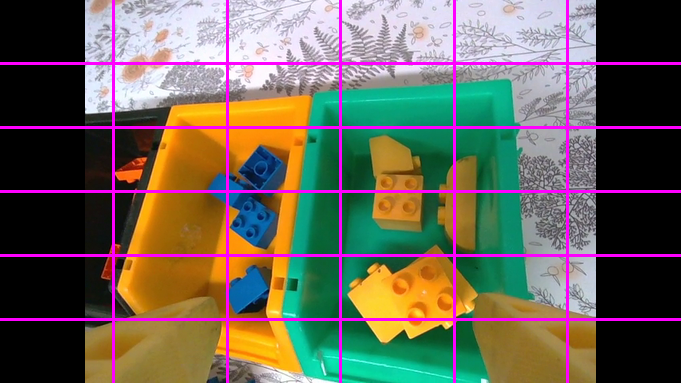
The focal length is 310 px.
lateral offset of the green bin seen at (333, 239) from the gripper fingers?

0.7 centimeters to the left, roughly.

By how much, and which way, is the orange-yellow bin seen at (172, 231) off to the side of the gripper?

12.9 centimeters to the left.

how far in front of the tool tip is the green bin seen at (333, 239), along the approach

Still 11.3 centimeters.

